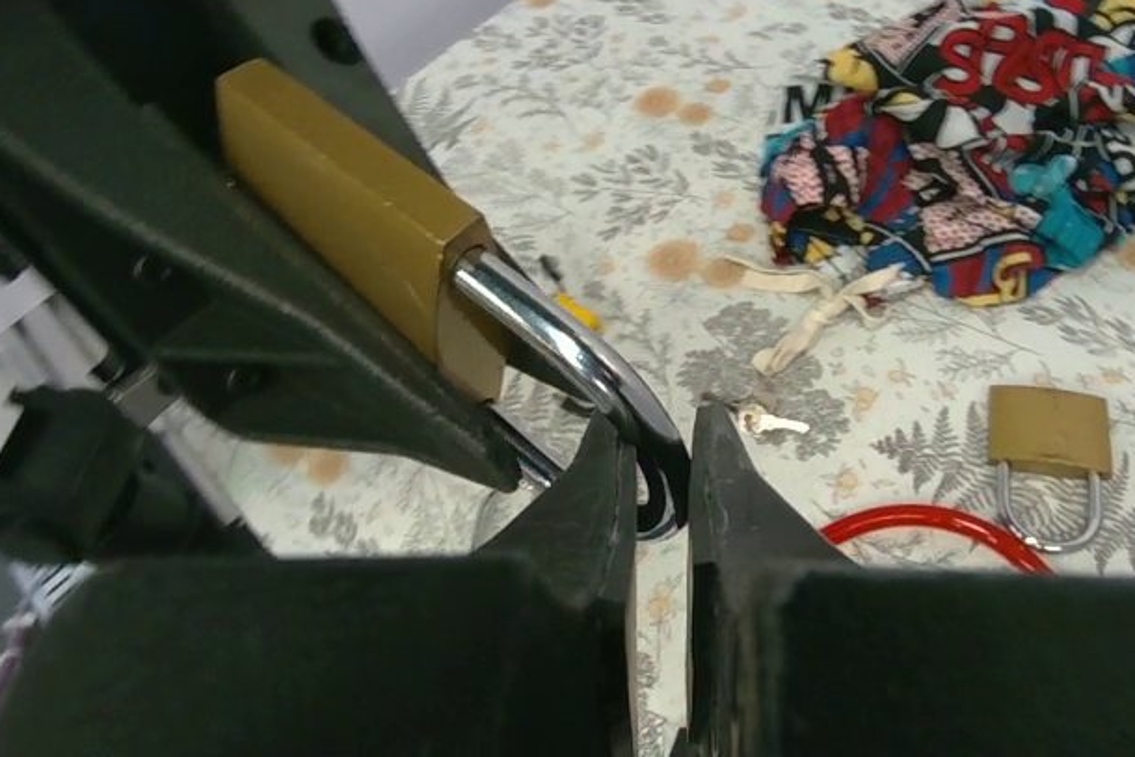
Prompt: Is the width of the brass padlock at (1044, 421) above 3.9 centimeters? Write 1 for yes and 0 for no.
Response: 1

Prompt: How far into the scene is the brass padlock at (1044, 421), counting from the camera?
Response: I'd estimate 46.8 centimeters.

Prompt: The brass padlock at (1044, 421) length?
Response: It measures roughly 9.6 centimeters.

